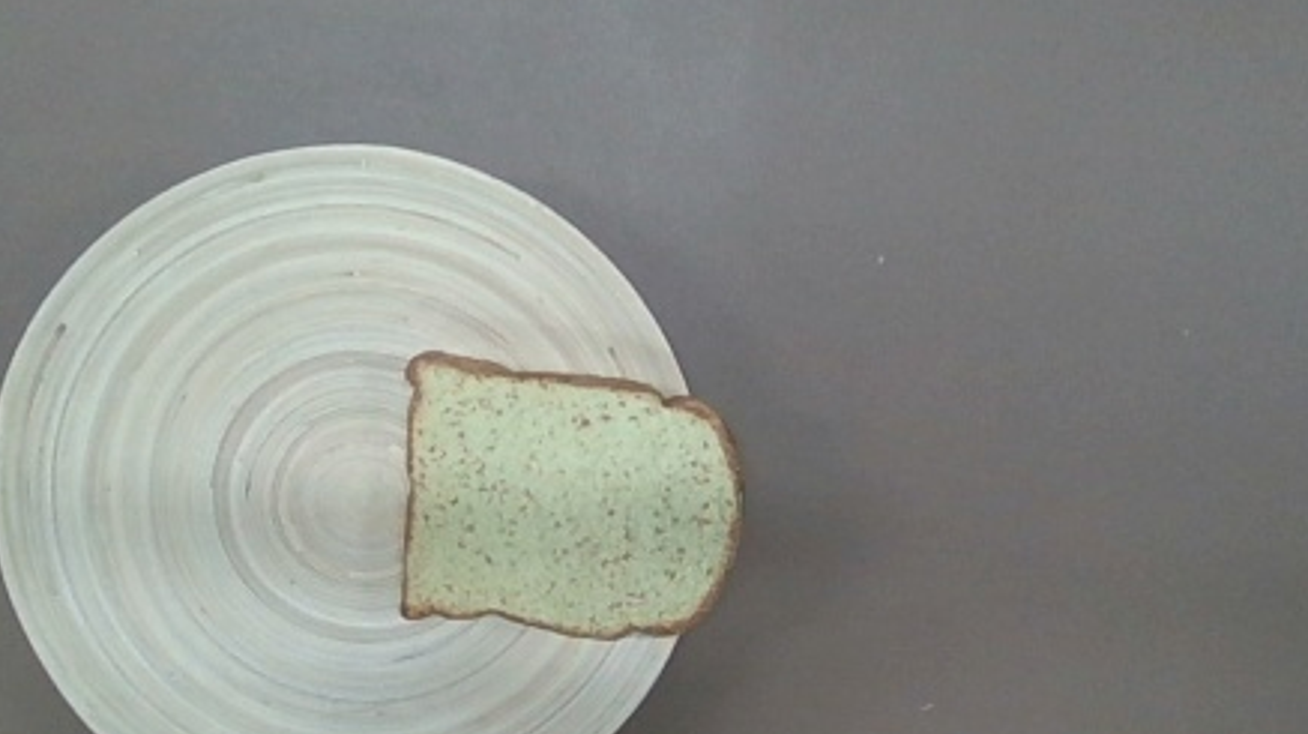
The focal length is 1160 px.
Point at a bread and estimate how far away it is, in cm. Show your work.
Pixel: (570, 498)
Opposite edges: (410, 483), (741, 519)
Size in the image = √((741 - 410)² + (519 - 483)²) = 333 px
Physical size ≈ 14.1 cm
Distance from the camera = focal length × physical size / size in the image = 1160 × 14.1 / 333 = 49.1 cm
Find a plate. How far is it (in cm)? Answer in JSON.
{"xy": [199, 447], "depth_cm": 50.7}
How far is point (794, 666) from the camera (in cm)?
54.8
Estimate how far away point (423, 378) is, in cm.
49.2
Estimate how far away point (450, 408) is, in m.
0.490
